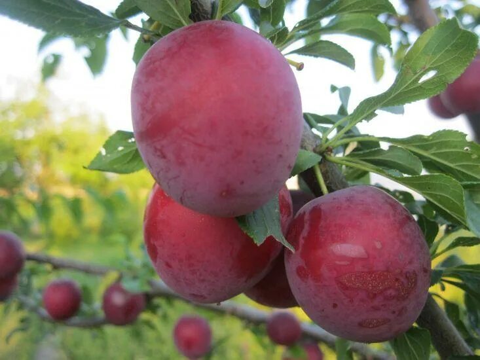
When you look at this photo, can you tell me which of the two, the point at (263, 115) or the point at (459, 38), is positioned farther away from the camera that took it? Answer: the point at (459, 38)
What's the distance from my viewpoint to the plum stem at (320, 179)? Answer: 196 millimeters
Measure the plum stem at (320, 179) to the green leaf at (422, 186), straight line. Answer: 29 millimeters
